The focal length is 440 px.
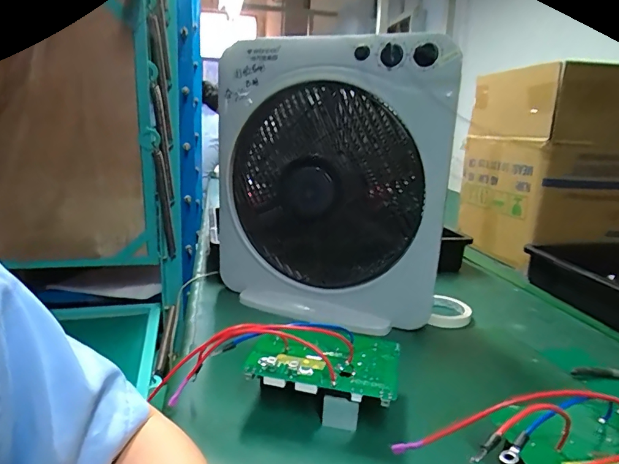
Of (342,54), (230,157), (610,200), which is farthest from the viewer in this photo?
(610,200)

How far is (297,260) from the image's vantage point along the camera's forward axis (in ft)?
2.621

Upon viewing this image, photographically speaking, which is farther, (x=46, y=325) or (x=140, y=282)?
(x=140, y=282)

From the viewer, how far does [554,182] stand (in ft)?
2.866

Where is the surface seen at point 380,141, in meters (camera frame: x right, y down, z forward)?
(0.099, -0.127, 0.608)

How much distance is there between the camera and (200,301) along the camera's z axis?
0.731 meters

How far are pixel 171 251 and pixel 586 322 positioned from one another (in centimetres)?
80.4

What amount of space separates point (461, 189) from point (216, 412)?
35.15 inches

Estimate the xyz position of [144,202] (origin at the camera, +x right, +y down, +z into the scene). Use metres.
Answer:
(-0.325, -0.059, 0.862)

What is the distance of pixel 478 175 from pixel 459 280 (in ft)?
0.904

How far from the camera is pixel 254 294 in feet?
2.451

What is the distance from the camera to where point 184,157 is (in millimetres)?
910

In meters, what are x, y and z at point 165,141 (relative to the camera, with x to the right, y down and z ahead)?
(-0.272, -0.170, 0.823)

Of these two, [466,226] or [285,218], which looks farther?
[466,226]

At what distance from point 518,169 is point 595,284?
0.972 feet

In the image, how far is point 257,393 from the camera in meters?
0.490

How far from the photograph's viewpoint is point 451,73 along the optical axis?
1.766 feet

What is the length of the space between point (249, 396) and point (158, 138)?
20.80 inches

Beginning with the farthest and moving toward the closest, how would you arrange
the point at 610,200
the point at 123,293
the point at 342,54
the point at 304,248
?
the point at 123,293 → the point at 610,200 → the point at 304,248 → the point at 342,54

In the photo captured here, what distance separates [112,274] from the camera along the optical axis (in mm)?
1021

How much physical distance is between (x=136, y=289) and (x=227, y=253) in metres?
0.406

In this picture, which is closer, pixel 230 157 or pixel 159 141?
pixel 230 157

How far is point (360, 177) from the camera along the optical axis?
2.140 ft
